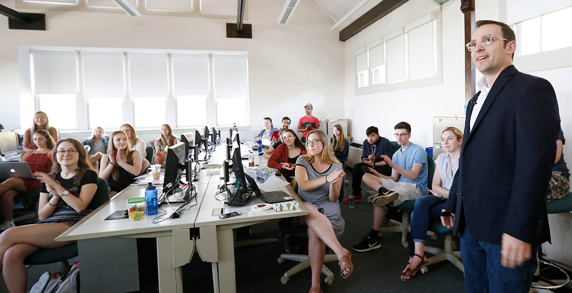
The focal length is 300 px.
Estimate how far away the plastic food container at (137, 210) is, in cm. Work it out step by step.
Edge pixels: (136, 197), (136, 220)
Actual size ≈ 15.4 cm
Apparent size = 220 - 197 = 23 px
Distance = focal length · actual size / apparent size = 300 · 15.4 / 23 = 200.9 cm
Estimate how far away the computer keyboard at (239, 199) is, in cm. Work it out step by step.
Edge pixels: (227, 205), (252, 191)
Actual size ≈ 22.1 cm
Apparent size = √((252 - 227)² + (205 - 191)²) = 29 px
Distance = focal length · actual size / apparent size = 300 · 22.1 / 29 = 228.6 cm
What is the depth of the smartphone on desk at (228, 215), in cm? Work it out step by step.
Edge pixels: (219, 217), (241, 212)
Actual size ≈ 15.1 cm
Apparent size = √((241 - 219)² + (217 - 212)²) = 23 px
Distance = focal length · actual size / apparent size = 300 · 15.1 / 23 = 197.0 cm
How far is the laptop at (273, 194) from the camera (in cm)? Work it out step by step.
Edge pixels: (244, 176), (294, 199)
Actual size ≈ 42.6 cm
Apparent size = √((294 - 244)² + (199 - 176)²) = 55 px
Distance = focal length · actual size / apparent size = 300 · 42.6 / 55 = 232.4 cm
